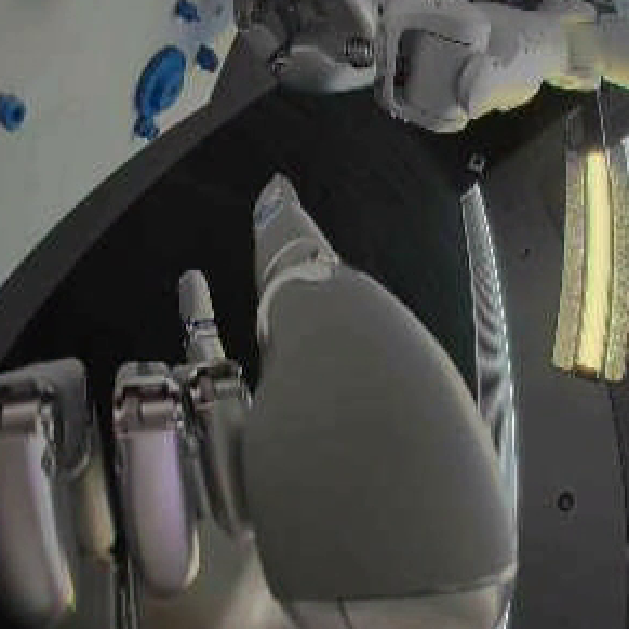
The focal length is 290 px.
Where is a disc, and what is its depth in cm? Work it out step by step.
Position in the image: (158, 87)
Opposite edges: (146, 113), (178, 49)
Size in pixels = √((178 − 146)² + (113 − 49)²) = 72 px
Real size ≈ 5.8 cm
Depth = focal length × real size / size in pixels = 290 × 5.8 / 72 = 23.4 cm
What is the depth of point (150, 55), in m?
0.196
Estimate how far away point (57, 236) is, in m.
0.248
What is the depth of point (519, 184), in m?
1.700
